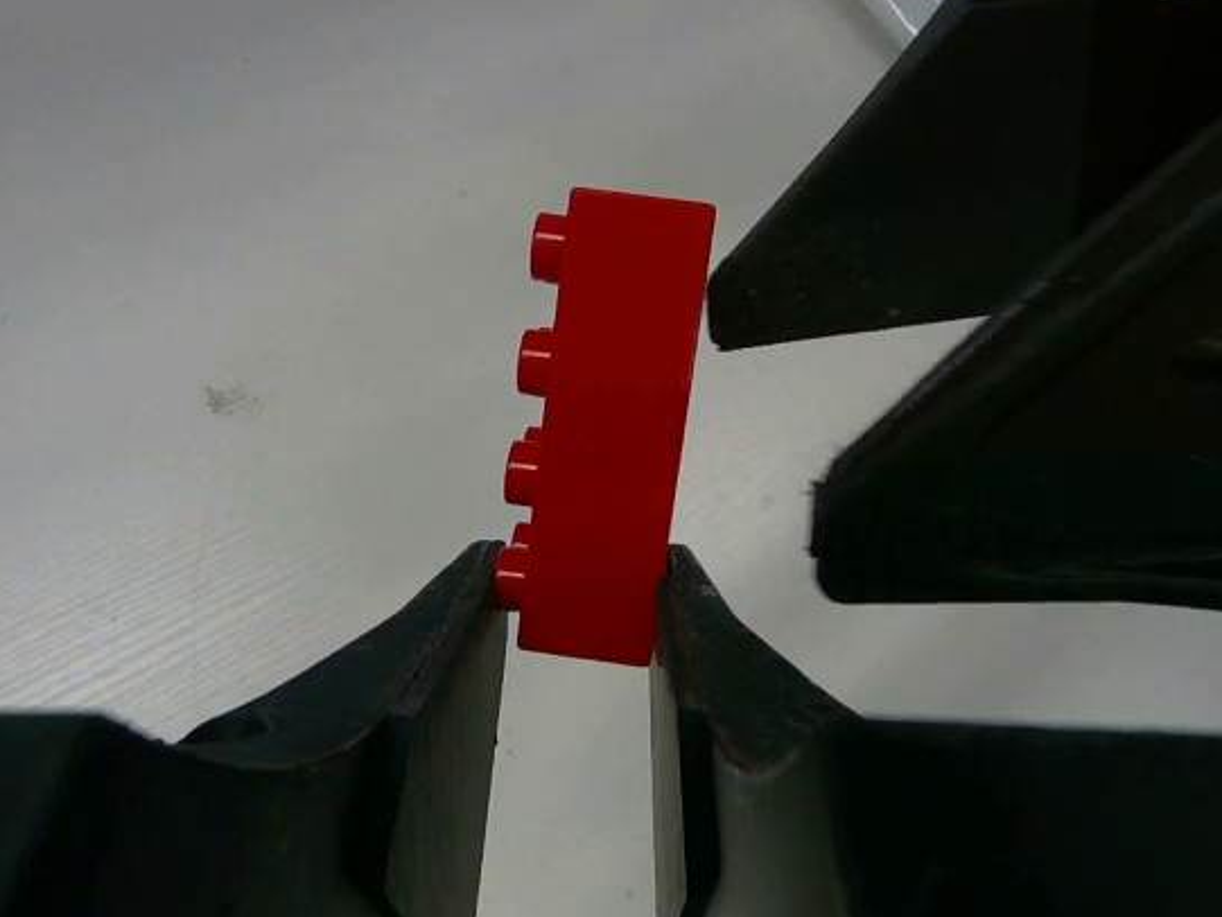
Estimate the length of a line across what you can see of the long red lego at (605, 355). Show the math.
Physical size ≈ 6.1 cm
Opposite edges: (564, 653), (628, 194)
Apparent size = √((628 − 564)² + (653 − 194)²) = 463 px
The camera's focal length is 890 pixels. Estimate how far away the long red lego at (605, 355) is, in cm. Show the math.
Depth = focal length × physical size ÷ apparent size = 890 × 6.1 ÷ 463 = 11.7 cm
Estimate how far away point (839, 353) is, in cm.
42.0
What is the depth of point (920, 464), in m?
0.076
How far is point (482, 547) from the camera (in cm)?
14.2
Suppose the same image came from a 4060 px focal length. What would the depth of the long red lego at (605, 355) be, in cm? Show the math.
Depth = focal length × physical size ÷ apparent size = 4060 × 6.1 ÷ 463 = 53.5 cm
